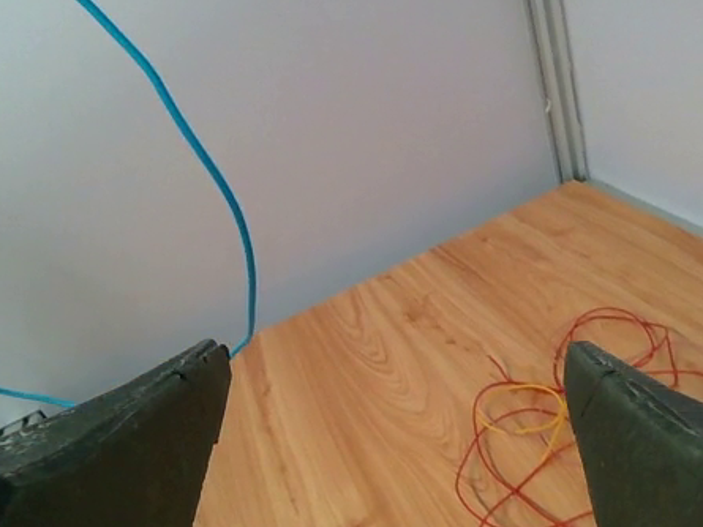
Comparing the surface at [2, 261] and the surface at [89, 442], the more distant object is the surface at [2, 261].
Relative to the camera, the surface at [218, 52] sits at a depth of 64.5 cm.
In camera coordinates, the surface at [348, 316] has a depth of 68.4 cm.
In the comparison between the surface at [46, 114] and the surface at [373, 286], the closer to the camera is the surface at [46, 114].
